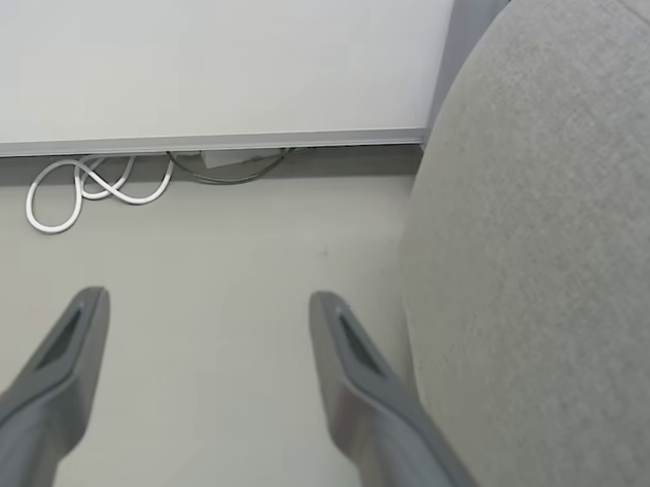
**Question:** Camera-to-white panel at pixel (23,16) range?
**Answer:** 498mm.

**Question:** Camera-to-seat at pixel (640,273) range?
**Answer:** 159mm.

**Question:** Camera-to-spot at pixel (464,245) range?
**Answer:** 271mm.

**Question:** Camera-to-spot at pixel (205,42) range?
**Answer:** 547mm.

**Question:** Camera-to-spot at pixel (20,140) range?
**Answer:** 591mm.

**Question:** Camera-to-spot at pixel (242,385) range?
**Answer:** 454mm.

